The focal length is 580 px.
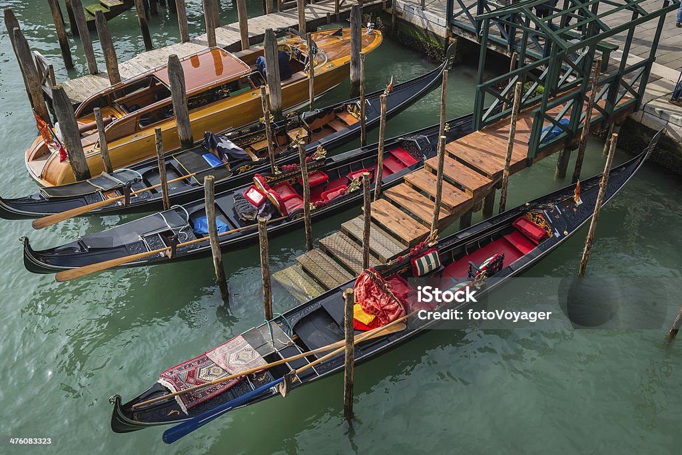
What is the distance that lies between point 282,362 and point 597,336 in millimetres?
5064

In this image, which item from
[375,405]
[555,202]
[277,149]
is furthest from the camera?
[277,149]

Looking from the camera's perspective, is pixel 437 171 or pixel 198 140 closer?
pixel 437 171

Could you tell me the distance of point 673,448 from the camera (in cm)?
787

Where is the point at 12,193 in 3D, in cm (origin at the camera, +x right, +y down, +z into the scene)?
(-697, -73, 1233)

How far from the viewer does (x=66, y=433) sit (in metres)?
8.09

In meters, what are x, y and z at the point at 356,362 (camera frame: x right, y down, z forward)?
(0.23, 1.96, 8.38)

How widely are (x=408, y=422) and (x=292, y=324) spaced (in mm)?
2177

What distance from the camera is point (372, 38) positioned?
645 inches

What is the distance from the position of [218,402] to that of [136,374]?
1908 millimetres

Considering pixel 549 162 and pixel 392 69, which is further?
pixel 392 69

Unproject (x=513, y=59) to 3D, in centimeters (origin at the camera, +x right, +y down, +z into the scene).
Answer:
(385, -374, 1291)

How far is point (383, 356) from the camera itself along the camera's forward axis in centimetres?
905

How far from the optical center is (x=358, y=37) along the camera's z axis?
46.4 feet

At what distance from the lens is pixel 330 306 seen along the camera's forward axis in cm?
891

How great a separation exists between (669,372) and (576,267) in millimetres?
2355

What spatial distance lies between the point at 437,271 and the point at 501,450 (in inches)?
119

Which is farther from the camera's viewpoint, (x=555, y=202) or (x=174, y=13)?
(x=174, y=13)

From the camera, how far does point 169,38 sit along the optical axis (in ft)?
61.0

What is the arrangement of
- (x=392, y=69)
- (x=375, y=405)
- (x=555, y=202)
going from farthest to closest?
(x=392, y=69), (x=555, y=202), (x=375, y=405)

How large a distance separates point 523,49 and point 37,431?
35.2ft

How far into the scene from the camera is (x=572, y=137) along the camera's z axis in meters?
11.5

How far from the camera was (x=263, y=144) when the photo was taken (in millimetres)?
12820
